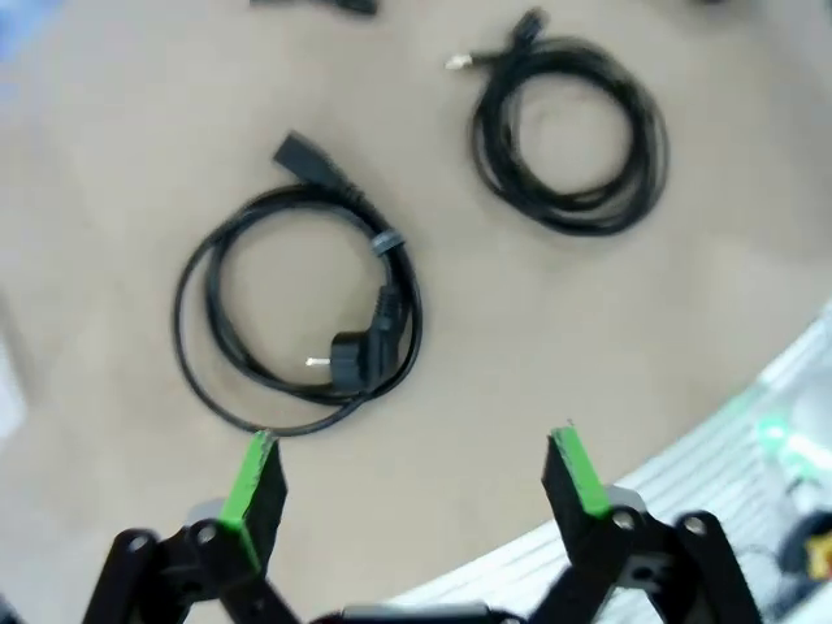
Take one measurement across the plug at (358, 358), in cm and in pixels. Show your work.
Physical size ~ 5.8 cm
Edge pixels: (333, 383), (402, 316)
Apparent size = sqrt((402 - 333)**2 + (383 - 316)**2) = 96 px
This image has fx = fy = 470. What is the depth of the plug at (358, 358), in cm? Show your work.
Depth = focal length * physical size / apparent size = 470 * 5.8 / 96 = 28.4 cm
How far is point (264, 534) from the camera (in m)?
0.110
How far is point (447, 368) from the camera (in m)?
0.311
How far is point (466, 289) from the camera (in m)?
0.306
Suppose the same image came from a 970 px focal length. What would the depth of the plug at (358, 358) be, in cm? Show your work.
Depth = focal length * physical size / apparent size = 970 * 5.8 / 96 = 58.6 cm
